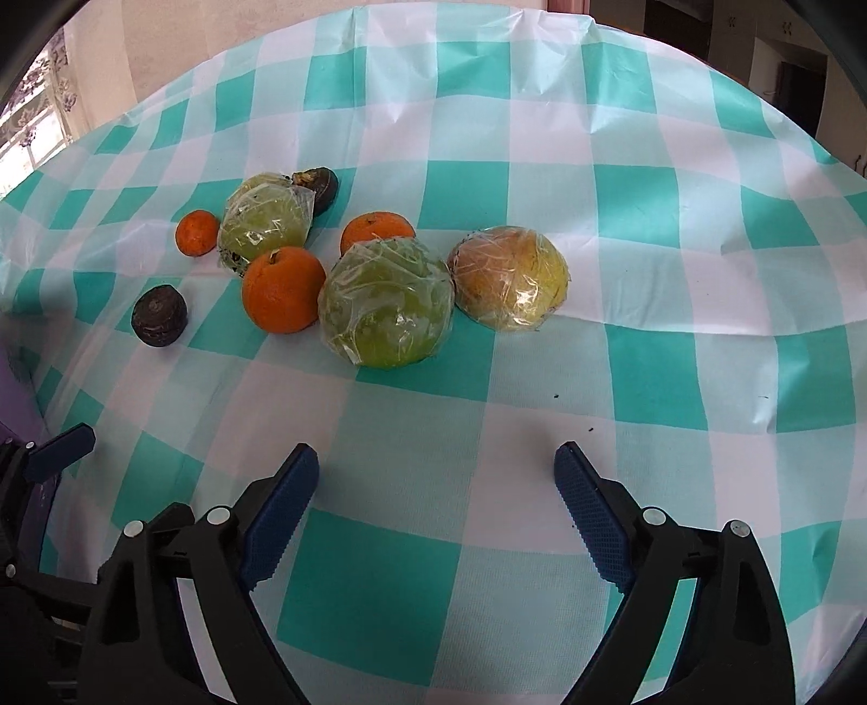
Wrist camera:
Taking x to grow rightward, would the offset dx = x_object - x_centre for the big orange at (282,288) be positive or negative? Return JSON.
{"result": "negative"}

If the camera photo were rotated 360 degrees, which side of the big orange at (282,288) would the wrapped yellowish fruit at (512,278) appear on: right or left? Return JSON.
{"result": "right"}

